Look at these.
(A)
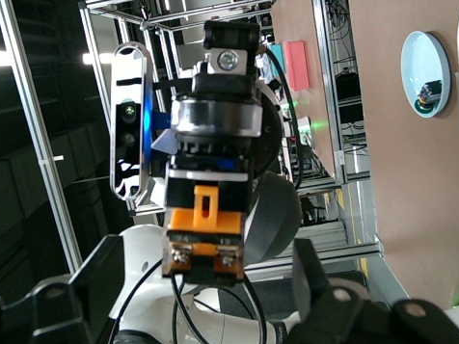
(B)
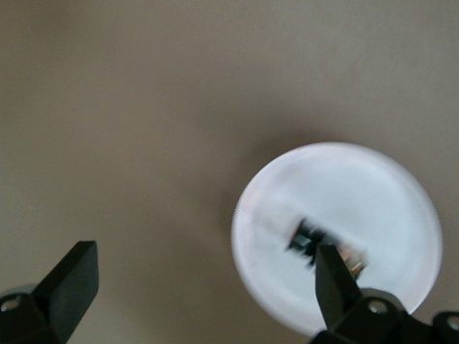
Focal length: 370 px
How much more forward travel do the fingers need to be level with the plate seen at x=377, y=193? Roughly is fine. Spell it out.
seventeen centimetres
